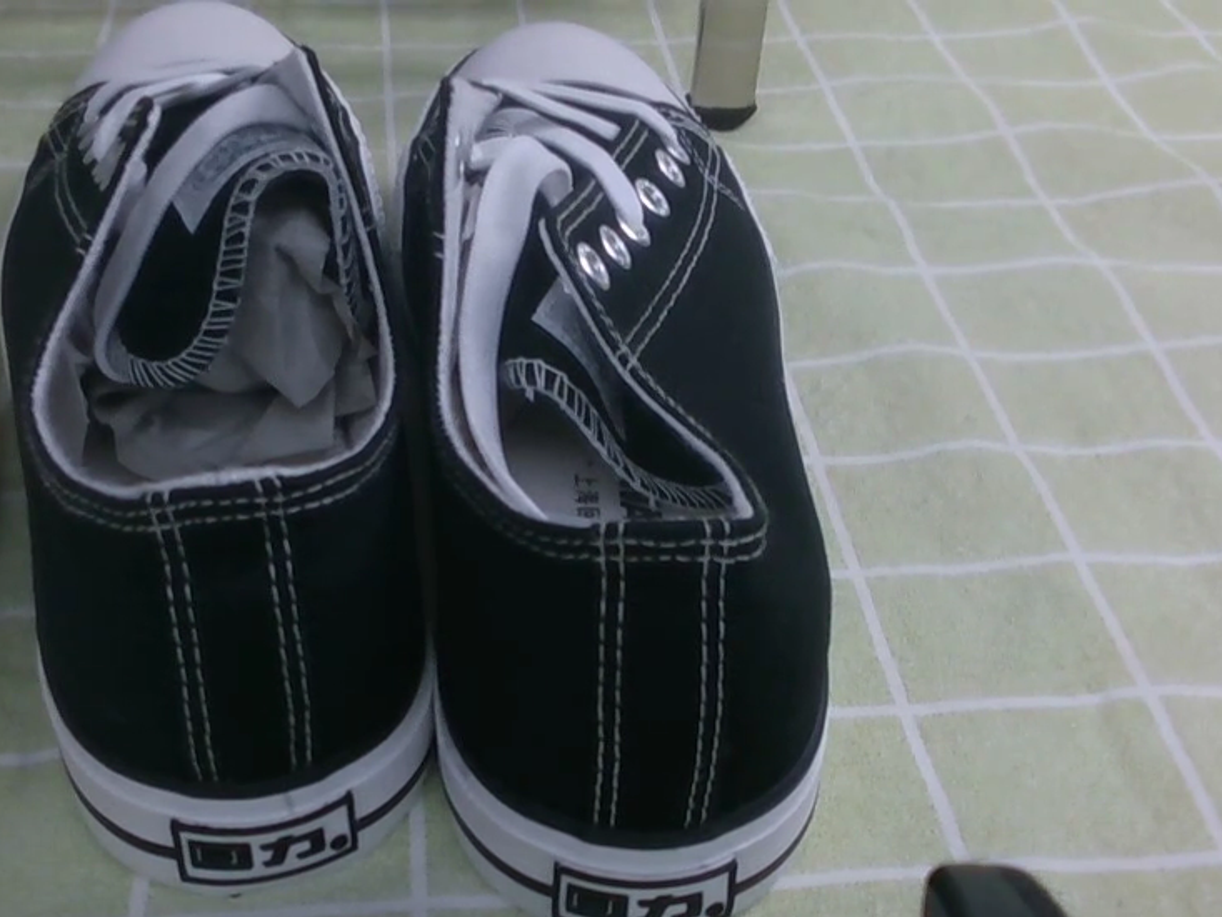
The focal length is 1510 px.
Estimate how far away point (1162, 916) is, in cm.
25.6
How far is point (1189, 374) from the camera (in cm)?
37.4
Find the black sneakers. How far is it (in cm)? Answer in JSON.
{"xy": [412, 671], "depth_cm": 24.9}
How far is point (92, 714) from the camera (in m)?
0.23
